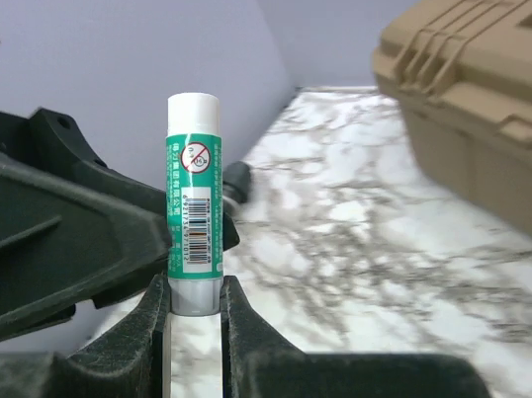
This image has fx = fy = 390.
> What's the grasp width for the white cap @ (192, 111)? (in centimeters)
approx. 1.6 cm
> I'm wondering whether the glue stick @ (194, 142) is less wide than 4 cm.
yes
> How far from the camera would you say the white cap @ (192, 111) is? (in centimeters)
approx. 12.2 cm
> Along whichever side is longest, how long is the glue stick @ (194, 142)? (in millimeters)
approx. 71 mm
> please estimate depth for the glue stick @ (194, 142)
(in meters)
approx. 0.122 m
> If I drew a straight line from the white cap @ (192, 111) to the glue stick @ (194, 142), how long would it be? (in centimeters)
approx. 1.0 cm
